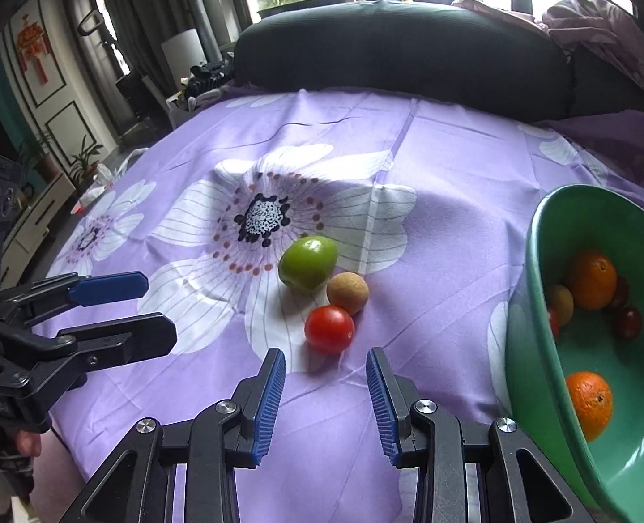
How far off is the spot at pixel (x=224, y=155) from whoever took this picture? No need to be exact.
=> Around 12 inches
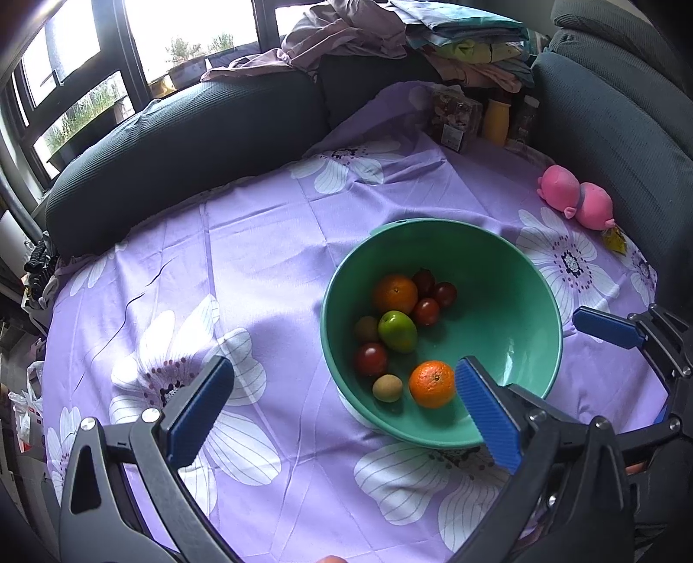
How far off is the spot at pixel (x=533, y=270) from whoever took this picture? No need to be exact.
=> Around 8 inches
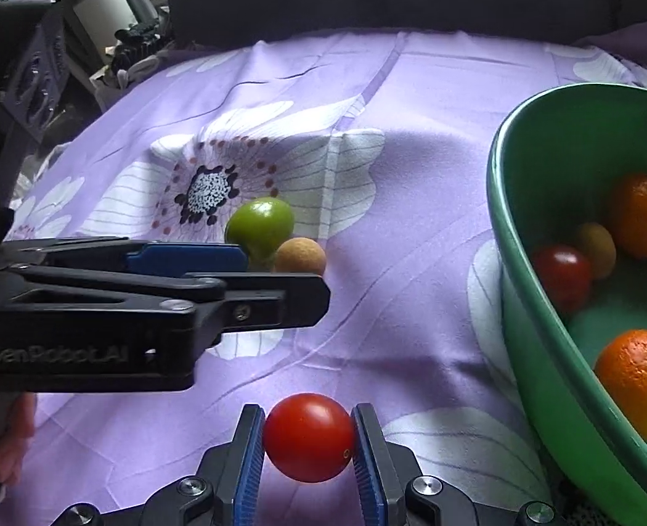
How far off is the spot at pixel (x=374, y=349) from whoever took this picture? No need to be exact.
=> Around 6 inches
